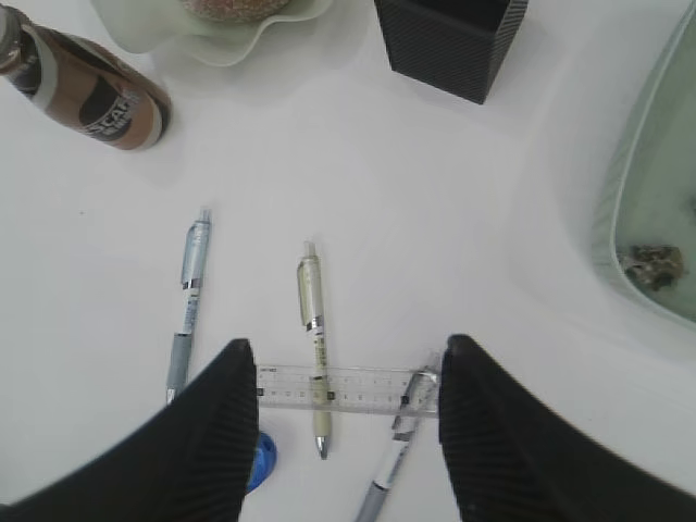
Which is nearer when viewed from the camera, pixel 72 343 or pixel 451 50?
pixel 451 50

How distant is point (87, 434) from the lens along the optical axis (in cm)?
41.0

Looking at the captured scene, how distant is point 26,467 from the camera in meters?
0.420

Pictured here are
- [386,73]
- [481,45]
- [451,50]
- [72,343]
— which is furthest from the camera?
[72,343]

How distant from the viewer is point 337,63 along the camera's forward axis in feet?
1.299

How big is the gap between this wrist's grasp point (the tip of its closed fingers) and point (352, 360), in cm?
25.8

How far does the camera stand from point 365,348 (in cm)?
37.2

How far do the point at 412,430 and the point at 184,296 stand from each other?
0.188m

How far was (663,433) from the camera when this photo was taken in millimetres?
332

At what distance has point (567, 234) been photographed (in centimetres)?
35.4

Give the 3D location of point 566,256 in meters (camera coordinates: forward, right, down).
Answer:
(0.353, 0.142, 0.010)

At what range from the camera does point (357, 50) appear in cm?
39.4

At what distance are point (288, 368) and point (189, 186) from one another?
15.8cm

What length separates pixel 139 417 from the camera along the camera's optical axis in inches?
15.84

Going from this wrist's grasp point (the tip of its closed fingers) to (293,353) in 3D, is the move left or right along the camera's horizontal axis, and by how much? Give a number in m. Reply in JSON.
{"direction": "left", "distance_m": 0.039}

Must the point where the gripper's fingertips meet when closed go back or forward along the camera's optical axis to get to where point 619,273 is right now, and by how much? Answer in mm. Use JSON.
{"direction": "forward", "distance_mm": 140}

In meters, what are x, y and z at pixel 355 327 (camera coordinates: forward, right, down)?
(0.375, 0.004, 0.062)

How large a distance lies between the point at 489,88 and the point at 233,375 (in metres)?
0.322

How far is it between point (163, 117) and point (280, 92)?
91 millimetres

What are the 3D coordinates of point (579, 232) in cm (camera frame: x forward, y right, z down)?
(35.3, 15.1, -0.5)

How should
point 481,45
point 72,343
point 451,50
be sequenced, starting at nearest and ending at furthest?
point 481,45
point 451,50
point 72,343

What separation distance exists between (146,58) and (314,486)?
34.8cm

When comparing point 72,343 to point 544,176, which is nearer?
point 544,176

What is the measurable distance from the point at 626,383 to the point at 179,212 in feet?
1.088

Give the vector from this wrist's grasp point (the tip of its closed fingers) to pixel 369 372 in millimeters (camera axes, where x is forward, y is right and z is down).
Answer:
(244, 14, 65)

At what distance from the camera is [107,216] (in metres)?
0.422

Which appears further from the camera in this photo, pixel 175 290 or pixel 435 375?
pixel 175 290
